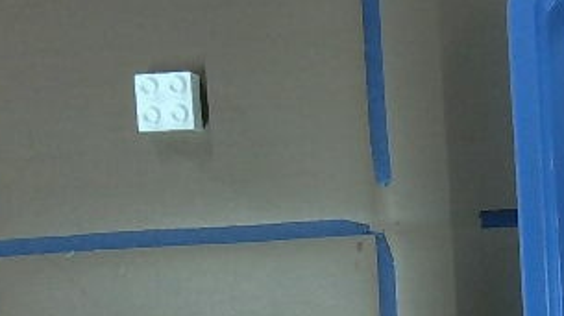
Counting pixel columns from the left edge, does the small white block at <169, 104> come after the middle column? no
Would the horizontal pixel coordinate of the centre be smaller than that of the small white block at <169, 104>? no
